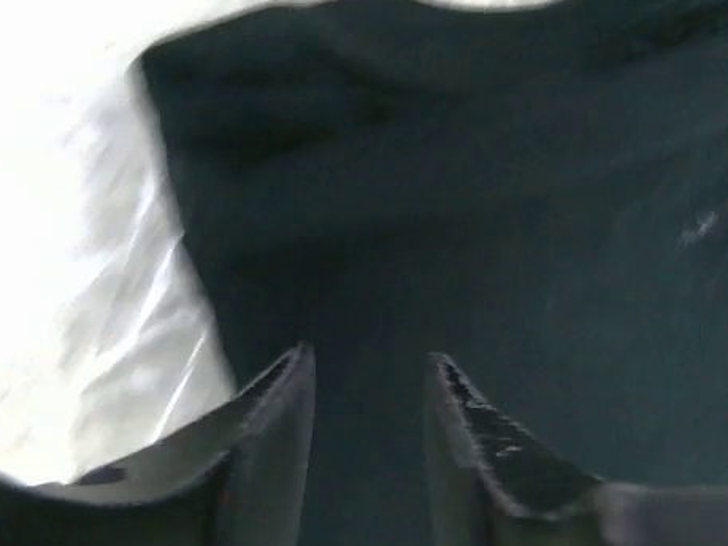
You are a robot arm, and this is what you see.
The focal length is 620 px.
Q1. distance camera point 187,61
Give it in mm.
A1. 172 mm.

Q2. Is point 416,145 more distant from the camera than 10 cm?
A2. Yes.

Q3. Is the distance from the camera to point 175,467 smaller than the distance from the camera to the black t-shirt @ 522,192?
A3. Yes.

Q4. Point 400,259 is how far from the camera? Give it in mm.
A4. 211 mm.

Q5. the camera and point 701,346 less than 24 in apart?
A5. Yes.

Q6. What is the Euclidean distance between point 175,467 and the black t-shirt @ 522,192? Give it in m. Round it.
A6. 0.17 m.

